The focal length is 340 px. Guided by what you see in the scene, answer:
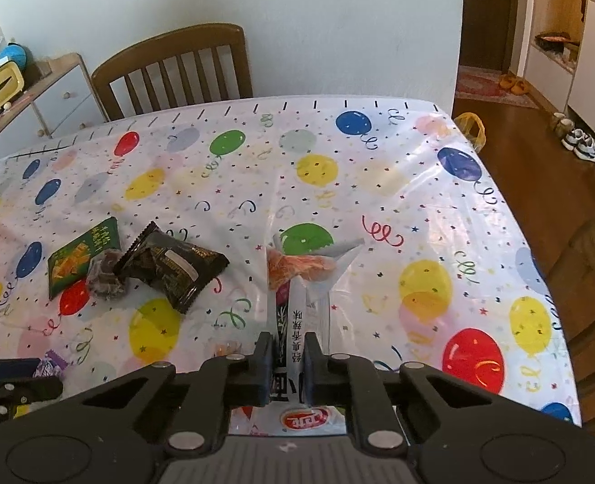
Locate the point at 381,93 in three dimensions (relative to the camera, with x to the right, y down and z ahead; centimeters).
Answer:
(28.0, -49.4, 102.3)

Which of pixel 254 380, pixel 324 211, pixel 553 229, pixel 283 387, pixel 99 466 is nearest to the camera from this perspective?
pixel 99 466

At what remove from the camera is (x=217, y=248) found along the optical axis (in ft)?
0.852

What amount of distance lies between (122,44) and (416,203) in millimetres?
1126

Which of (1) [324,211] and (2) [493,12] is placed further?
(2) [493,12]

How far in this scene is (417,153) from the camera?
0.315 meters

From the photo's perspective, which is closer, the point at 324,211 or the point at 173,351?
the point at 173,351

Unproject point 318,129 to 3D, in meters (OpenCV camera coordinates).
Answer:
(0.024, -0.123, 0.357)

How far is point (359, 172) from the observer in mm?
303

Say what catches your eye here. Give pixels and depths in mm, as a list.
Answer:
- dresser (34, 98): 720 mm
- white snack bag (306, 315): 133 mm

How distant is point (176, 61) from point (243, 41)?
0.209 m

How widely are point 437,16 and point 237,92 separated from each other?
0.665 metres

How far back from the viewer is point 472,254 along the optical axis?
0.760ft

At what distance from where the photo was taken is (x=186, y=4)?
2.647 ft

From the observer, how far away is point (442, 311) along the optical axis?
20.4 centimetres

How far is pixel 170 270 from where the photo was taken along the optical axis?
0.724ft

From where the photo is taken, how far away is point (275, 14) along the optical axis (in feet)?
2.769

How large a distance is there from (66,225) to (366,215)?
1.016 ft
